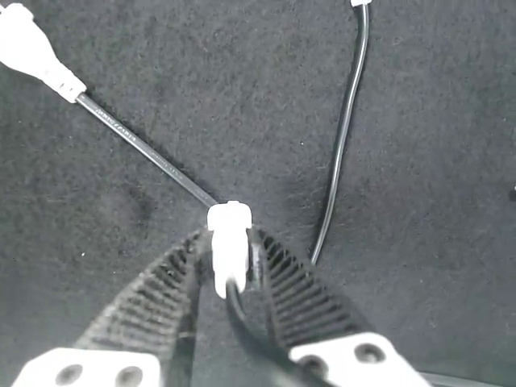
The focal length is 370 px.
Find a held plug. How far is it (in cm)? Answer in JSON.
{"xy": [230, 249], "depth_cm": 12.1}
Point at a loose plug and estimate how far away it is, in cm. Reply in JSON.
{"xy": [31, 48], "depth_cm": 15.0}
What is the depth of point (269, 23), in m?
0.156
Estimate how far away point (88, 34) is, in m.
0.154
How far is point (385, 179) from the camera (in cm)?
16.9
